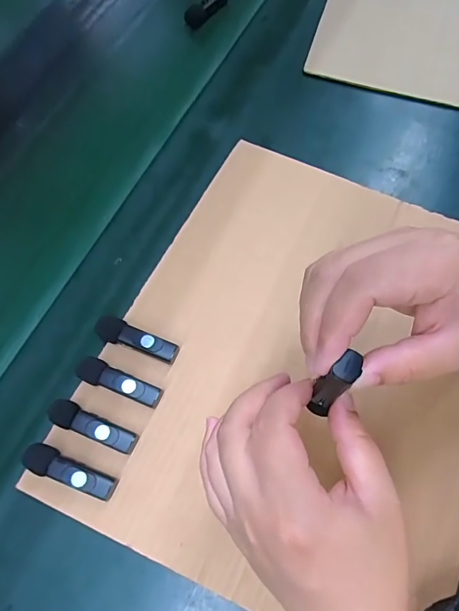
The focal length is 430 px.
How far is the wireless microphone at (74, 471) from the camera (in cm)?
29.8
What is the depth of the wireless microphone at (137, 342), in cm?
33.3
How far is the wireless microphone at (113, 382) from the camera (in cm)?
32.1
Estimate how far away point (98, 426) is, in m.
0.30
